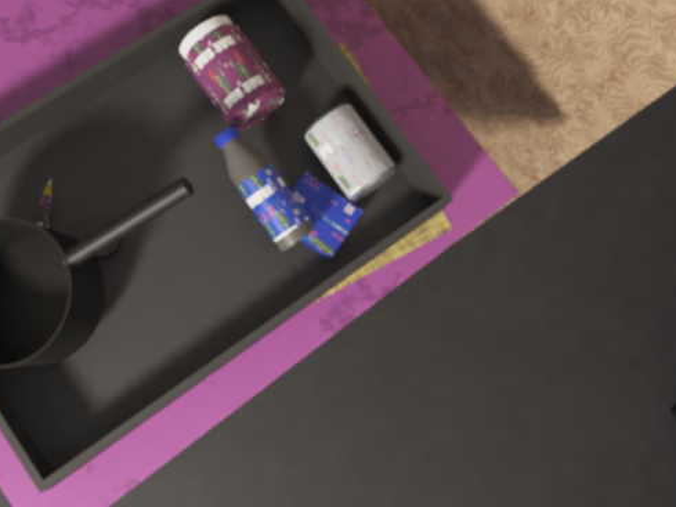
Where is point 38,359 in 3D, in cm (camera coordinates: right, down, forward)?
(-34.0, 12.0, 97.3)

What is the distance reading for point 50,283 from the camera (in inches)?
41.51

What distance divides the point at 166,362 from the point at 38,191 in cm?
27.9

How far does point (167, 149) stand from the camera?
113.0 centimetres

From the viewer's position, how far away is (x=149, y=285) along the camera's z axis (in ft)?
3.60

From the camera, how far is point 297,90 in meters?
1.17

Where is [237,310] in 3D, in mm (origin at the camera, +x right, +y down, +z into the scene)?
(-130, 73, 1106)

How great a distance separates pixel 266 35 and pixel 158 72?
157mm

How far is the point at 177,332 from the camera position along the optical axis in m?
1.09

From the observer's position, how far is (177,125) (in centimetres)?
113.8

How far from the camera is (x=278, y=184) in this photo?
3.474 ft

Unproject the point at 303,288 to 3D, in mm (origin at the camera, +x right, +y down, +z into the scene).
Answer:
(-46, 45, 1121)

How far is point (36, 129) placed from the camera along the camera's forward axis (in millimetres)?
1099

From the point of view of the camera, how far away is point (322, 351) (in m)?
2.06
